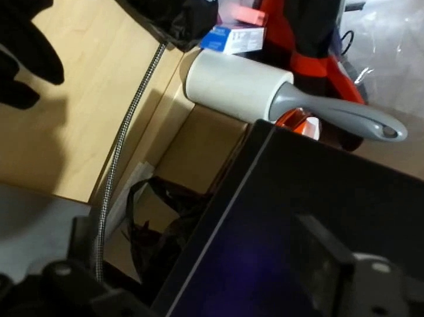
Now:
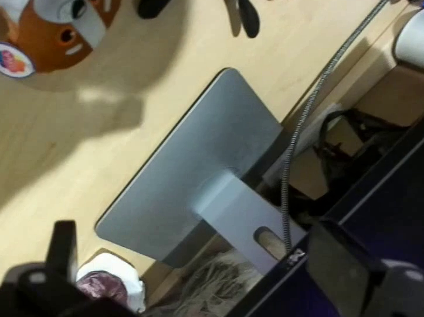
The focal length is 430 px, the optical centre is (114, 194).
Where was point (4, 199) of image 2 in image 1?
out of view
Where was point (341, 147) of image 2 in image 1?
[149, 227]
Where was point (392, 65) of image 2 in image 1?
[190, 106]
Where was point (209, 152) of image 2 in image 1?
[7, 267]
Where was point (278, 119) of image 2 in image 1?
[84, 200]
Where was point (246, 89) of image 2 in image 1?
[26, 193]
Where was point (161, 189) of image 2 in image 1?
out of view
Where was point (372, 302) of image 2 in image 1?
on the gripper
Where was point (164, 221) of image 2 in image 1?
out of view
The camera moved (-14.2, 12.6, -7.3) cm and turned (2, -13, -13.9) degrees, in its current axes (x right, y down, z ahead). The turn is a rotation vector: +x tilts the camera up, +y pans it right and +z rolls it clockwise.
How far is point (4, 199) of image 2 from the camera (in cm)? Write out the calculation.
Same point in image 1: out of view, so can't triangulate
Depth ~ 42.0 cm
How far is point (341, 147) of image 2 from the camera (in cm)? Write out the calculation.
Same point in image 1: (149, 227)
Lens distortion: small
With the camera's turn undone = (149, 227) rotated by (-2, 13, 13.9) degrees = (239, 264)
Parallax in y = 264 - 147 = 117 px
Pixels from centre = 264 - 194 = 70 px
Depth = (focal length * move down - pixels from centre * move ahead) / parallax = (430 * 12.6 - 70 * (-7.3)) / 117 = (5418 - (-511)) / 117 = 5929 / 117 = 50.7 cm
